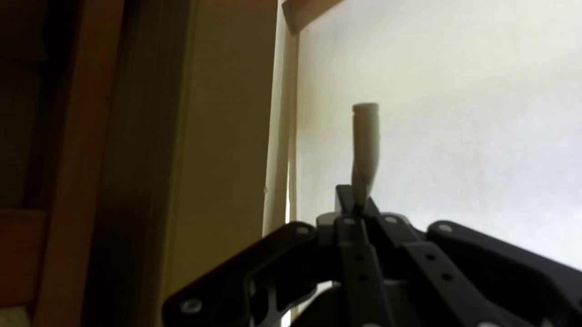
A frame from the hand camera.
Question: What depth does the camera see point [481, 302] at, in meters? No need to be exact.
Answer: approximately 0.08 m

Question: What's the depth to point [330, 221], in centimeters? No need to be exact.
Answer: approximately 14 cm

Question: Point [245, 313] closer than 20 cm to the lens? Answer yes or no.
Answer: yes

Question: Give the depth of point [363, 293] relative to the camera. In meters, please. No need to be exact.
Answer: approximately 0.08 m

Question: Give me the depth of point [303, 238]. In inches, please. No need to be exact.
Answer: approximately 5 in

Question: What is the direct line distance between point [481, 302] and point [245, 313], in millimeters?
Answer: approximately 57 mm

